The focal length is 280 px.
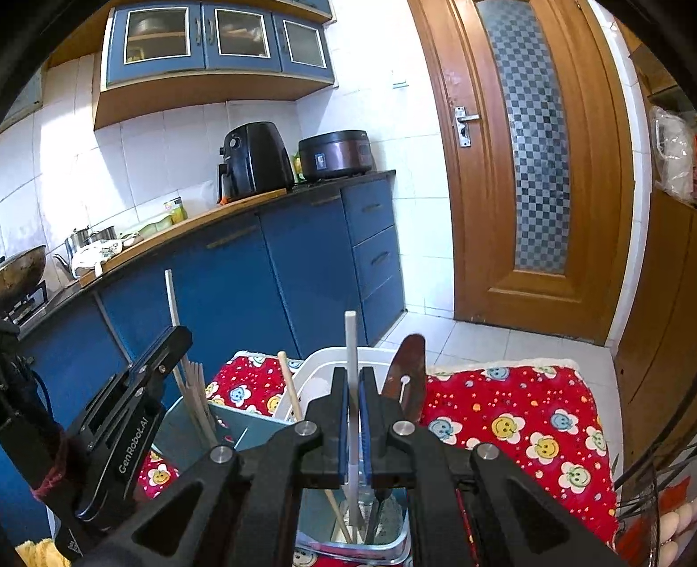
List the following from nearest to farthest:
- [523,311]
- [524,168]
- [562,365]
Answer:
[562,365], [524,168], [523,311]

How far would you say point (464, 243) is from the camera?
1162 millimetres

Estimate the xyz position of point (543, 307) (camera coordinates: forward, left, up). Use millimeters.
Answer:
(1035, -906, -93)

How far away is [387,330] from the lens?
4.613 ft

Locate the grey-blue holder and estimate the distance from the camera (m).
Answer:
(251,426), 0.170 m

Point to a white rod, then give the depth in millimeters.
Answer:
(350,344), 106 millimeters

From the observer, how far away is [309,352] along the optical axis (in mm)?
926

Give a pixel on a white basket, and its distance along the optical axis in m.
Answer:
[318, 359], 0.306 m

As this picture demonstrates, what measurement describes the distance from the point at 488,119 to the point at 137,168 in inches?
54.32

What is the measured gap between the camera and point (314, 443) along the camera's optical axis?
0.069 metres

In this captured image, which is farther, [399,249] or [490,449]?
[399,249]

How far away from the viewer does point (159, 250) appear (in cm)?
48.3

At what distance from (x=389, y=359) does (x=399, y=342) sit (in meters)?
1.082

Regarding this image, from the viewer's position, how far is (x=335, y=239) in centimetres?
97.8

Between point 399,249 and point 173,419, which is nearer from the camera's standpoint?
point 173,419

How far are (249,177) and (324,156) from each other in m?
0.349

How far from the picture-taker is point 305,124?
136.1 cm

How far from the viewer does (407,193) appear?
4.099 ft

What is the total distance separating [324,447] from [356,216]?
41.05 inches

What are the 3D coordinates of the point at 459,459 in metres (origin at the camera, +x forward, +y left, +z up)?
(0.063, -0.033, -0.051)

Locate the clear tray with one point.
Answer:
(396,543)

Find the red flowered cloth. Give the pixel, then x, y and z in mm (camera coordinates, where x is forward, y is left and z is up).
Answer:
(506, 411), at (251, -182, -143)
